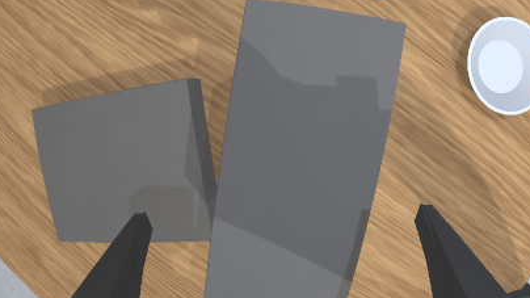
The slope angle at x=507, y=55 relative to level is 0°.
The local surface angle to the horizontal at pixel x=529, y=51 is 51°.
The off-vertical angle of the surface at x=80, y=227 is 90°.
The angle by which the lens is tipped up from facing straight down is 13°.
